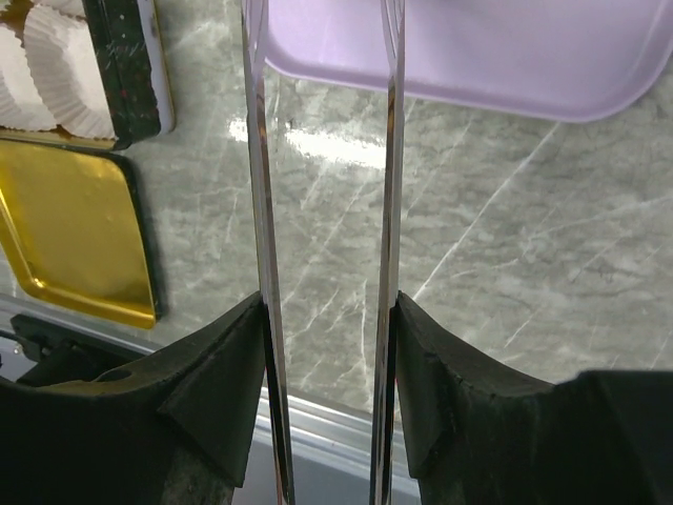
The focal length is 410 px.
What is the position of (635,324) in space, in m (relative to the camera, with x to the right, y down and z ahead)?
(0.194, 0.049, 0.272)

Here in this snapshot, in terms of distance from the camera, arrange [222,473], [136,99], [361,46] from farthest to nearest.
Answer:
[136,99] > [361,46] > [222,473]

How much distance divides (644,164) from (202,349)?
250 millimetres

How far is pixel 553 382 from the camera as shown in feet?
1.02

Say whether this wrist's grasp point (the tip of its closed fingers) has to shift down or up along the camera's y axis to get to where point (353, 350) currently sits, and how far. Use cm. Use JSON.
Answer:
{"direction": "down", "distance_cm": 6.8}

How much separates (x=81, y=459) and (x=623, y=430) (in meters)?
0.06

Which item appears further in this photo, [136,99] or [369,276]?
[369,276]

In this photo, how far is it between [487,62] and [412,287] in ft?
0.52

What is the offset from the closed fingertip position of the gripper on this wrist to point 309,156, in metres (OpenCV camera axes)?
(-0.019, -0.083, 0.134)

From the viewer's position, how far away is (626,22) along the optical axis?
0.20 metres

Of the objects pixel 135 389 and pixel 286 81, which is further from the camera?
pixel 286 81

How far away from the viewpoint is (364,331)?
34.4cm

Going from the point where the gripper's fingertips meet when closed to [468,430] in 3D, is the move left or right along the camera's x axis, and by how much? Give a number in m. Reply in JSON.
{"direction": "right", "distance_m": 0.022}

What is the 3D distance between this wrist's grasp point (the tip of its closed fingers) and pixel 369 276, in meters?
0.17

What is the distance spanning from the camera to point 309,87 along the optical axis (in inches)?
10.31

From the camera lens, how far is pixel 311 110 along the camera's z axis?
0.881 ft

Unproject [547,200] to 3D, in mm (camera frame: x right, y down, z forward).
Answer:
(124, -30, 252)

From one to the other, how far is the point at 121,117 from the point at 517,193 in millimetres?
249

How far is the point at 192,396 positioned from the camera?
0.08m

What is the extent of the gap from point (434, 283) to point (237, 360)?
8.60 inches

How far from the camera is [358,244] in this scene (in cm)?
30.6

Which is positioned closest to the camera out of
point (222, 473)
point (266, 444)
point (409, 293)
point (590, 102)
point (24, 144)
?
point (222, 473)

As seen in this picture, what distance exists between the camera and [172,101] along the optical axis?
0.962ft

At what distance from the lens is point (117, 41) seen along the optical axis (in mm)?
239

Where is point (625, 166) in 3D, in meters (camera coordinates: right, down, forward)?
(0.158, -0.047, 0.231)

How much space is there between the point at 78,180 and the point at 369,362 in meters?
0.30

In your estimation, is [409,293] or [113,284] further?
[113,284]
